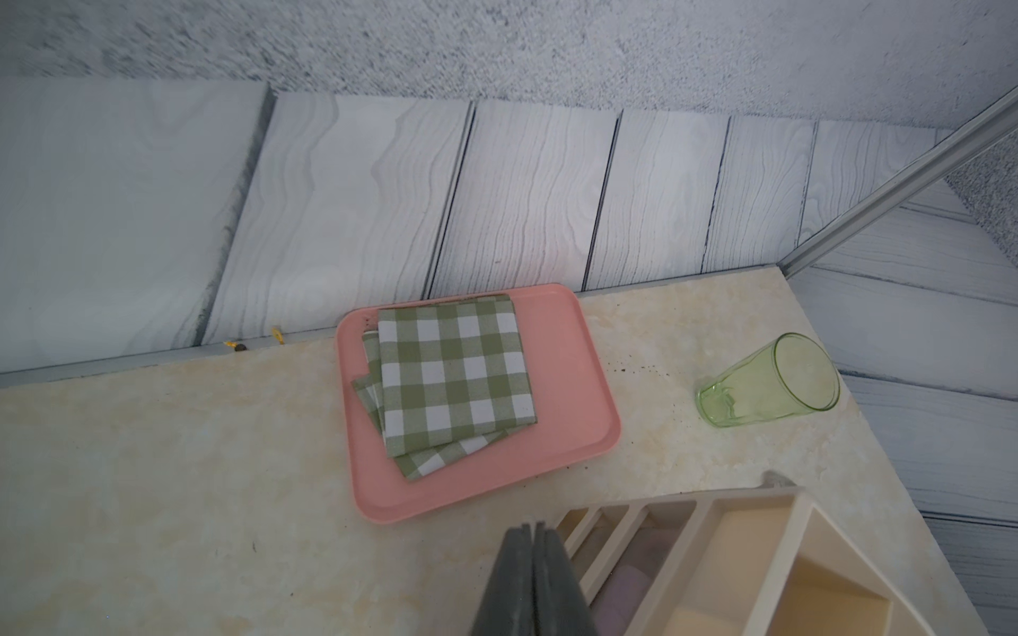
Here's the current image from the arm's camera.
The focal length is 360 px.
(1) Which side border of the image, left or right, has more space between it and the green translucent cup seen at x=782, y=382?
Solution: left
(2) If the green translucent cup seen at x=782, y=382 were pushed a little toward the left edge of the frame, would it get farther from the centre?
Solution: no
